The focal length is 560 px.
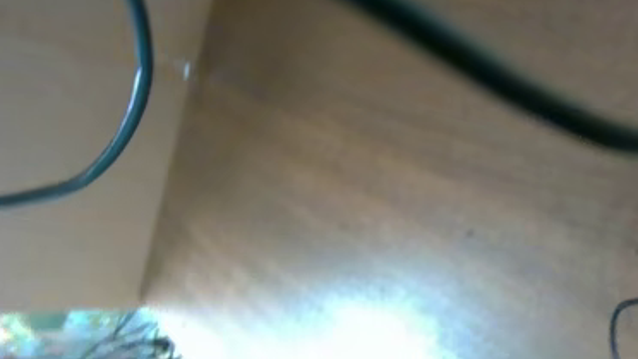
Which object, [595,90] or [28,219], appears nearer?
[595,90]

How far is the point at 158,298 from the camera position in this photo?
89.3cm

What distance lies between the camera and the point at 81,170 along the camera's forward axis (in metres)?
0.846

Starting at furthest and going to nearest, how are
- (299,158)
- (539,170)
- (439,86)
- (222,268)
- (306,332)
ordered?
(222,268), (299,158), (306,332), (439,86), (539,170)

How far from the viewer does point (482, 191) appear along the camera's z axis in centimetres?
44.1

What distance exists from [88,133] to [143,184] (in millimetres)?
114

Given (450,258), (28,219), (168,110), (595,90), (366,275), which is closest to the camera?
(595,90)

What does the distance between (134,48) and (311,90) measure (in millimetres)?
326

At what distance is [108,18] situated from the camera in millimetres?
802

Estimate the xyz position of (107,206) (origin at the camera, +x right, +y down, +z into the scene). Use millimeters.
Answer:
(-317, 42, 882)

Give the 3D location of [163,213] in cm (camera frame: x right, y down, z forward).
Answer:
(-24.3, 5.5, 91.8)

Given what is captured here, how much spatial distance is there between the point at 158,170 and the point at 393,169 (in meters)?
0.499

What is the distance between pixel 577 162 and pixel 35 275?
2.545 ft

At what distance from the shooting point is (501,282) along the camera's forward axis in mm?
417

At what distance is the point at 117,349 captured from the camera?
8.568 ft

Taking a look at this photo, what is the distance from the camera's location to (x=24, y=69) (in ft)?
2.515

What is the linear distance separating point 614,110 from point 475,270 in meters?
0.161

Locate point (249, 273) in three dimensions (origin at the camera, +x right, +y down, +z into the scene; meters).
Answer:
(-0.084, 0.117, 0.698)

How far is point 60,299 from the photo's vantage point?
88.6 cm

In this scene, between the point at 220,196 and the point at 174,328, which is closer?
the point at 220,196

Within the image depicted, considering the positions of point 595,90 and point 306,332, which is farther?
point 306,332

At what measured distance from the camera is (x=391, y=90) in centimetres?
54.1
